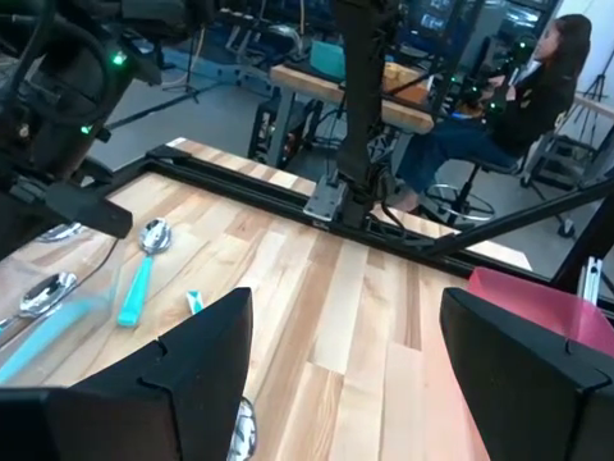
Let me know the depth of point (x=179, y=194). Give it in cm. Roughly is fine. 68
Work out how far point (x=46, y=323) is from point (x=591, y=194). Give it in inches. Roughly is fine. 28
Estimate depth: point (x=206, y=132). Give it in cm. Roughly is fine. 328
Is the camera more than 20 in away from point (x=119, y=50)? no
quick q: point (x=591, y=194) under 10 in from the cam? no
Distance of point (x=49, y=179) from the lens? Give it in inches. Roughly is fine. 12
